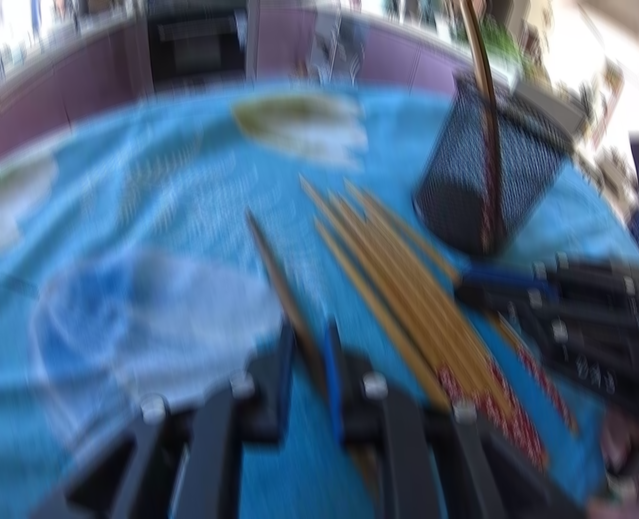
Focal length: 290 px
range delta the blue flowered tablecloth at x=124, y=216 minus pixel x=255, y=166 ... -47 mm
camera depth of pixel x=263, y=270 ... 147 mm
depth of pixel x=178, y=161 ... 189 mm
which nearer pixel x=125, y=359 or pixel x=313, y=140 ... pixel x=125, y=359
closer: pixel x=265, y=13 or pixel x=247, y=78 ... pixel x=265, y=13
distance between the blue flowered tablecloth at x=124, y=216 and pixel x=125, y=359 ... 93 mm
